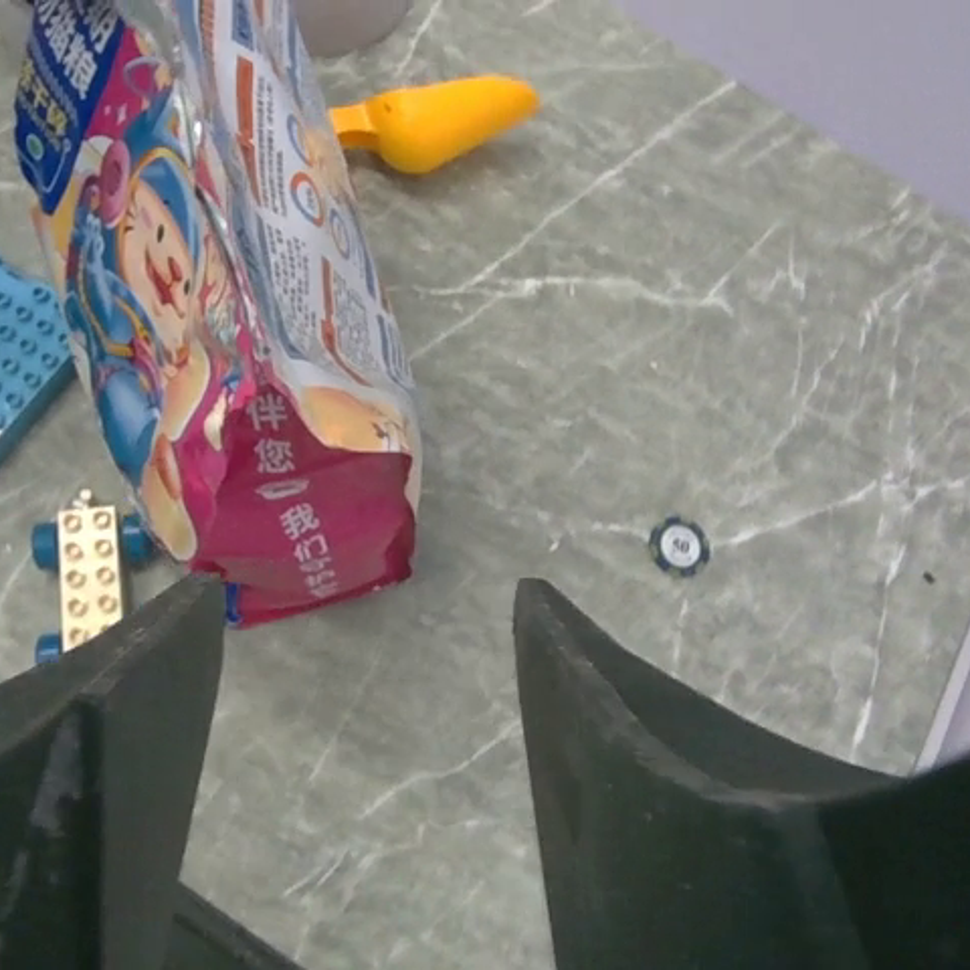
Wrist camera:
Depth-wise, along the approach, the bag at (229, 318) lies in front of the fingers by 0.173 metres.
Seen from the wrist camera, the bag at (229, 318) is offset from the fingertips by 0.057 metres to the left.
